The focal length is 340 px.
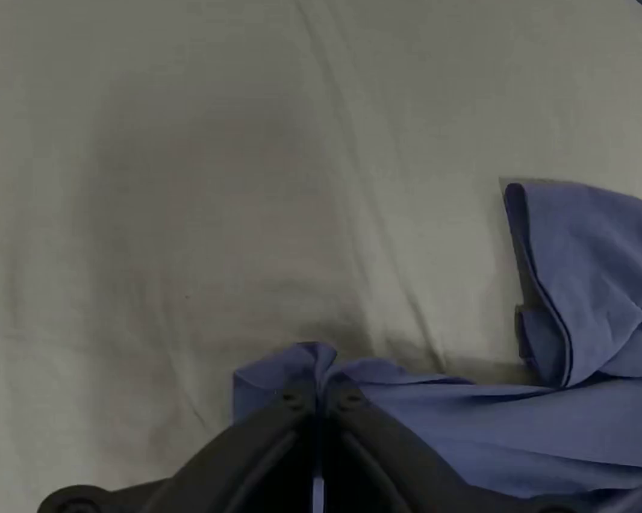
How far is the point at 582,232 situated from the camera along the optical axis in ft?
0.512

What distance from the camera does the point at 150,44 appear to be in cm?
15.5

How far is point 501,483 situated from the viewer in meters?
0.133

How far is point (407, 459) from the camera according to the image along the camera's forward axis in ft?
0.219

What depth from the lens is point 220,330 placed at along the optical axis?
0.131 meters

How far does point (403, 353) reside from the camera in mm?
142

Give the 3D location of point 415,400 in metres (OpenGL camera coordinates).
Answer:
(0.039, -0.060, -0.130)

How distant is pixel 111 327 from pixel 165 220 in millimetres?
51

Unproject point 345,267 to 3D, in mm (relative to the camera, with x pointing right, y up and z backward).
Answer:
(10, -5, -146)

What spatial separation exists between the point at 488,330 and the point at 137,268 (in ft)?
0.535

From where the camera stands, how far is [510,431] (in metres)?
0.137

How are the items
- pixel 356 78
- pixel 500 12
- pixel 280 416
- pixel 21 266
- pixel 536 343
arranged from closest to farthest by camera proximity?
pixel 280 416, pixel 21 266, pixel 536 343, pixel 356 78, pixel 500 12

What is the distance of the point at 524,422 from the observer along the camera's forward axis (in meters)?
0.138

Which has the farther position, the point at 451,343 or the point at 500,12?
the point at 500,12

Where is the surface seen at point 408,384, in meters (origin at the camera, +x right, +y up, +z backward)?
(0.036, -0.053, -0.132)

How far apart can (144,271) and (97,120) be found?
86mm

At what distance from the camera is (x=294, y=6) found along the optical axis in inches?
7.03

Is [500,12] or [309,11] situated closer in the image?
[309,11]

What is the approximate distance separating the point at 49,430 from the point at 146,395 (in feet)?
0.179

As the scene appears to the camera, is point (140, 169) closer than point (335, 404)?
No

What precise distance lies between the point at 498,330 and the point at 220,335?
0.426 ft

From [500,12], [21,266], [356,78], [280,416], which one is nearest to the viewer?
[280,416]

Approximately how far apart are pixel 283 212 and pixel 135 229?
0.066 m
